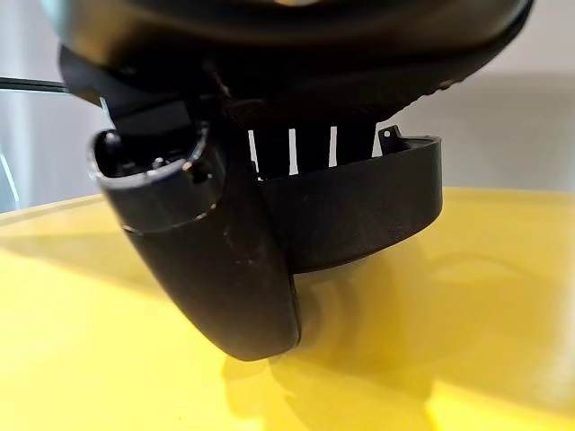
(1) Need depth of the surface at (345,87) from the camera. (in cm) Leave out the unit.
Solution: 5.4
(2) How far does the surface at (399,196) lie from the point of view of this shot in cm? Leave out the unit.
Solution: 7.8
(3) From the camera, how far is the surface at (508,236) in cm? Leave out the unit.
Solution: 18.9
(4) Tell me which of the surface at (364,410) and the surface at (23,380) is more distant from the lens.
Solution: surface at (23,380)
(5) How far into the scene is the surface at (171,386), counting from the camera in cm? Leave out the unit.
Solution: 10.0
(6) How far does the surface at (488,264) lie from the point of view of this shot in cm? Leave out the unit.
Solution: 15.7
